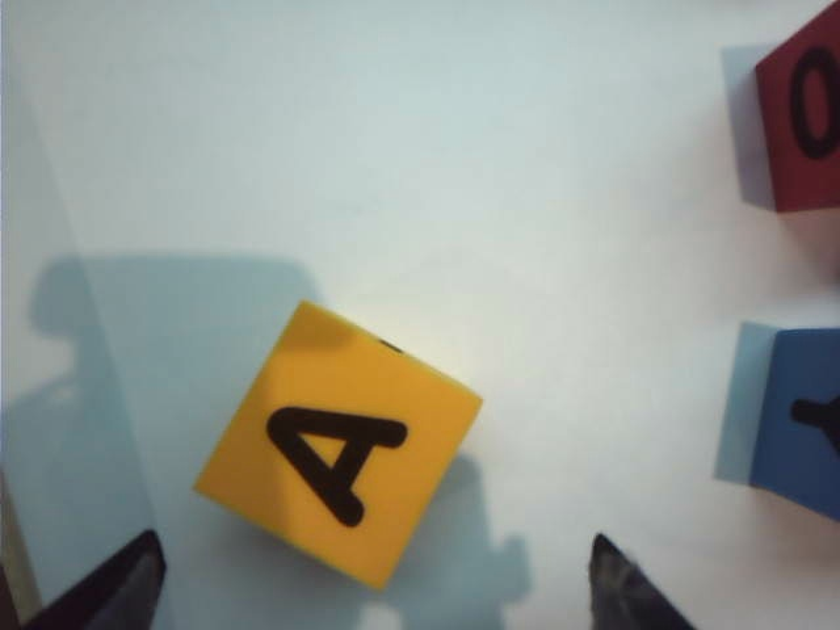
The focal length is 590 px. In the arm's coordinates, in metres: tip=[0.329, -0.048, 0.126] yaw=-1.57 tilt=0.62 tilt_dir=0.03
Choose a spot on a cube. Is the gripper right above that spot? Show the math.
Cube: pixel (334, 453)
Where the gripper would land: (393, 504)
Error right in the image ≈ -0.014 m
Error up in the image ≈ 0.011 m
Image right, in the arm's axes = (cos(yaw), sin(yaw)) = (cos(-1.57), sin(-1.57)) = (0.001, -1.000)
Image up, in the arm's axes = (-sin(yaw), cos(yaw)) = (1.000, 0.001)
Move = error right × image right + error up × image up = -0.014 × (0.001, -1.000) + 0.011 × (1.000, 0.001) = (0.011, 0.014) m
Goal = tip + move = (0.329, -0.048) + (0.011, 0.014) = (0.340, -0.034) m
Length of the move = √(0.011² + 0.014²) = 0.018 m
Lined up (within 0.02 m)? 0.018 < 0.02, so yes
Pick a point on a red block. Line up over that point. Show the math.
Red block: pixel (797, 75)
Where the gripper would land: (393, 504)
Error right in the image ≈ 0.112 m
Error up in the image ≈ 0.120 m
Image right, in the arm's axes = (cos(yaw), sin(yaw)) = (cos(-1.57), sin(-1.57)) = (0.001, -1.000)
Image up, in the arm's axes = (-sin(yaw), cos(yaw)) = (1.000, 0.001)
Move = error right × image right + error up × image up = 0.112 × (0.001, -1.000) + 0.120 × (1.000, 0.001) = (0.120, -0.112) m
Goal = tip + move = (0.329, -0.048) + (0.120, -0.112) = (0.449, -0.160) m
Length of the move = √(0.120² + (-0.112)²) = 0.164 m
Already lined up (within 0.02 m)? 0.164 ≥ 0.02, so no
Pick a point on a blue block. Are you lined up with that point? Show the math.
Blue block: pixel (797, 446)
Where the gripper would land: (393, 504)
Error right in the image ≈ 0.112 m
Error up in the image ≈ 0.013 m
Image right, in the arm's axes = (cos(yaw), sin(yaw)) = (cos(-1.57), sin(-1.57)) = (0.001, -1.000)
Image up, in the arm's axes = (-sin(yaw), cos(yaw)) = (1.000, 0.001)
Move = error right × image right + error up × image up = 0.112 × (0.001, -1.000) + 0.013 × (1.000, 0.001) = (0.013, -0.112) m
Goal = tip + move = (0.329, -0.048) + (0.013, -0.112) = (0.342, -0.160) m
Length of the move = √(0.013² + (-0.112)²) = 0.113 m
Lined up (within 0.02 m)? 0.113 ≥ 0.02, so no
